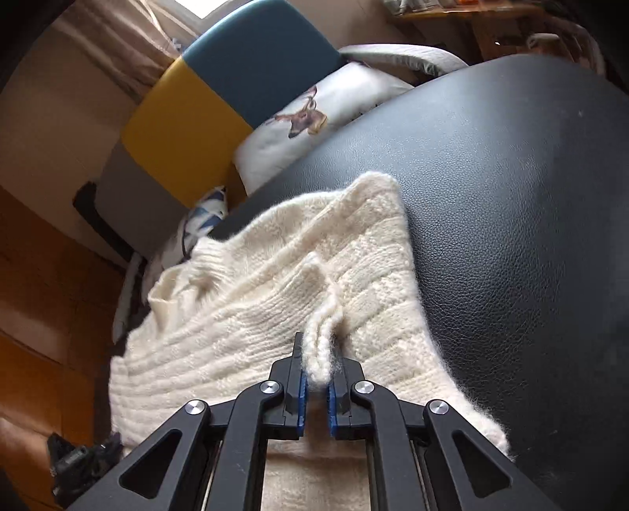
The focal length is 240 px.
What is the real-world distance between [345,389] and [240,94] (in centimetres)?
81.1

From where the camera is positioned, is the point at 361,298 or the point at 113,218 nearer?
the point at 361,298

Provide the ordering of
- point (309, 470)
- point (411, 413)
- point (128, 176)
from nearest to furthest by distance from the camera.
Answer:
point (411, 413), point (309, 470), point (128, 176)

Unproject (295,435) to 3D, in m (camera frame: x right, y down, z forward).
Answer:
(-0.006, 0.053, 0.067)

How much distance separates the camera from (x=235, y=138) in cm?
66.3

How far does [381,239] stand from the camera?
131 mm

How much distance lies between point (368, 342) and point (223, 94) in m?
0.811

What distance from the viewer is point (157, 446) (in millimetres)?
45

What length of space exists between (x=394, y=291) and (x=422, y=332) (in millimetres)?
26

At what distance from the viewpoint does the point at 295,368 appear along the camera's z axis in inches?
3.75

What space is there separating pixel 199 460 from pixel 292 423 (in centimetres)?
3.2

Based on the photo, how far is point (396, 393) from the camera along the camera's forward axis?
0.093 metres

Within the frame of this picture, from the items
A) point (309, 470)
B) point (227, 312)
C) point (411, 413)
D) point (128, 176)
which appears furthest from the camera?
point (128, 176)

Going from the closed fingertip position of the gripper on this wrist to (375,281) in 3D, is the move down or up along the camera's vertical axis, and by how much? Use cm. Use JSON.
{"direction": "up", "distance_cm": 3.3}

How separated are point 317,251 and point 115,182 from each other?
103.7 centimetres

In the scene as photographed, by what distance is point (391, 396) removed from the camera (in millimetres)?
73

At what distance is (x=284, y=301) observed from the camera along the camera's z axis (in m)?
0.151

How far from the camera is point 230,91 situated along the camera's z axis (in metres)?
0.559

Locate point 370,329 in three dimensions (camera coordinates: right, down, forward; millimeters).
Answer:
(28, 26, 114)

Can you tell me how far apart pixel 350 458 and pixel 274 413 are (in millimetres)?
53

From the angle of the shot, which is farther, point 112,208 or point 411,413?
point 112,208

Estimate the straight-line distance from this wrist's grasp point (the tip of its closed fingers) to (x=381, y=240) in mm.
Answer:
67

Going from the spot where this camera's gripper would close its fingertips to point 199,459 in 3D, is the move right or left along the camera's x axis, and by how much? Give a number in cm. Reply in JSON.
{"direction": "left", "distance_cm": 3.3}

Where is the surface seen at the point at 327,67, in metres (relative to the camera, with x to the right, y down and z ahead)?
(0.043, -0.635, 0.535)

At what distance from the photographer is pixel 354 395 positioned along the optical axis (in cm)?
7.7

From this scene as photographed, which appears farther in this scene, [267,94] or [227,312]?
[267,94]

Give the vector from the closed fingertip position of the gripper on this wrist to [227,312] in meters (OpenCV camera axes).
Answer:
(-0.066, -0.008, 0.045)
